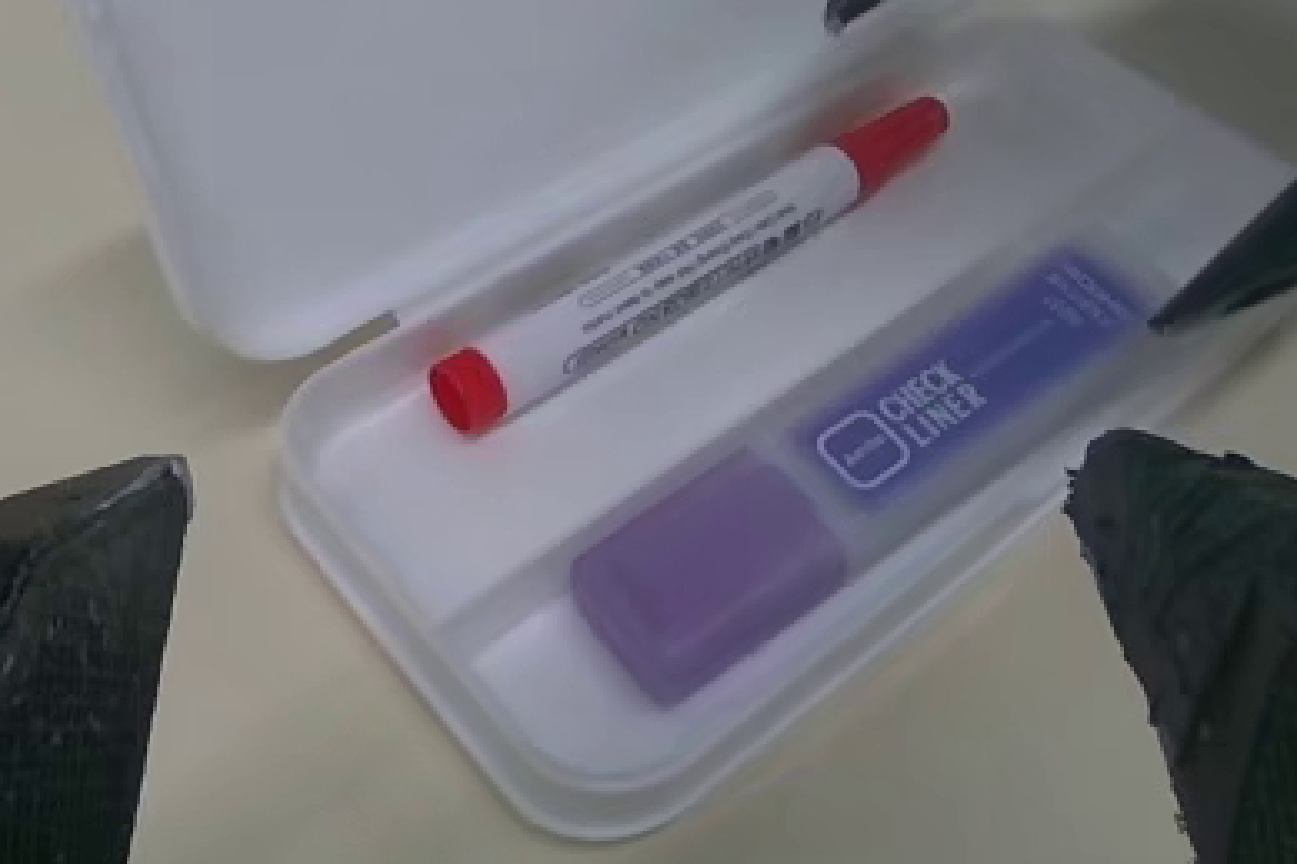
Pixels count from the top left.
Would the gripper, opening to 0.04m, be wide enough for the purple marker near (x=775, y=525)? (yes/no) Yes
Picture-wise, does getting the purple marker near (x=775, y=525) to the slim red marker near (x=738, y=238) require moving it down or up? Up
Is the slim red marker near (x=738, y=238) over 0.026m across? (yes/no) No
